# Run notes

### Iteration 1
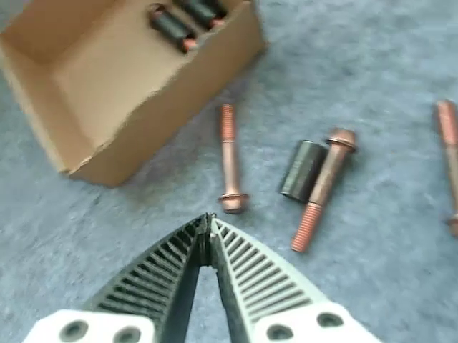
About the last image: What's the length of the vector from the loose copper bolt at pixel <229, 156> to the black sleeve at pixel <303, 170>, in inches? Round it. About 2 in apart.

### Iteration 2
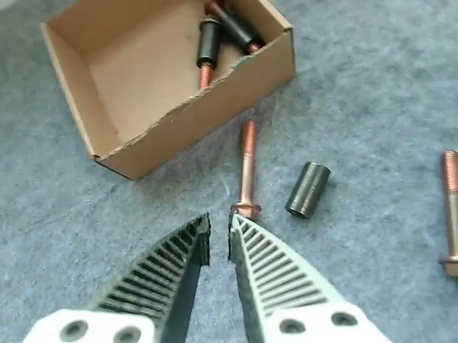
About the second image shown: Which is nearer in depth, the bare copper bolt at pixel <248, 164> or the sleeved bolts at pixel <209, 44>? The bare copper bolt is in front.
